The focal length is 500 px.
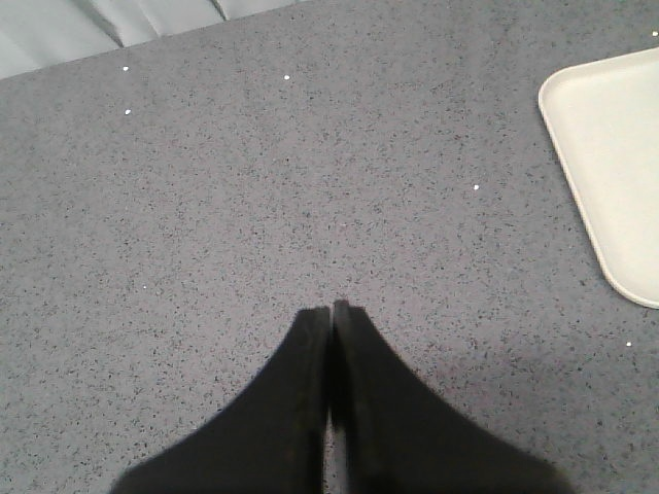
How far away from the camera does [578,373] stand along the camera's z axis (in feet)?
1.075

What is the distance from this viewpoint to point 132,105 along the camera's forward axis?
580 mm

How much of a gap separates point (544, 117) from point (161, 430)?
1.273 feet

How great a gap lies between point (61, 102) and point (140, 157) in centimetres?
17.0

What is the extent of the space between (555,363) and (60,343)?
0.396m

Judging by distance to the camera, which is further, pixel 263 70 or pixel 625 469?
pixel 263 70

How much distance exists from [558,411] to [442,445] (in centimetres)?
29.7

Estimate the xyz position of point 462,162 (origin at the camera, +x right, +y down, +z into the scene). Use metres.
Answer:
(0.113, -0.053, 0.431)

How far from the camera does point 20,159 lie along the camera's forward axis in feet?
1.910

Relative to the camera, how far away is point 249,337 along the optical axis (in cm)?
39.9

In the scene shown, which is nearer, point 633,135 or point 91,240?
point 633,135

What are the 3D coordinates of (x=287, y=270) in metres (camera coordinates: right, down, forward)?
(-0.035, 0.038, 0.421)

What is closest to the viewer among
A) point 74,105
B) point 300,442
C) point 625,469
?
point 300,442

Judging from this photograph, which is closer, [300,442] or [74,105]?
[300,442]

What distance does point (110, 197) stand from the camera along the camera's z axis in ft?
1.689

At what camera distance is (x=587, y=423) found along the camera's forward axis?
1.024 feet

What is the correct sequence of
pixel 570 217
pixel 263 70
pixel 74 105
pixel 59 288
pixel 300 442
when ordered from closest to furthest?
pixel 300 442, pixel 570 217, pixel 59 288, pixel 263 70, pixel 74 105

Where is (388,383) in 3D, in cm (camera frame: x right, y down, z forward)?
(1.0, 2.7, 8.5)

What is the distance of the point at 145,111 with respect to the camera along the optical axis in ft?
1.867

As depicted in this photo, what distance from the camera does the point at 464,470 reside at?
61 mm

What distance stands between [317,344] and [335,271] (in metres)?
0.309

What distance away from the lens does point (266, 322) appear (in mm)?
401

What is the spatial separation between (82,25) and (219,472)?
680 millimetres
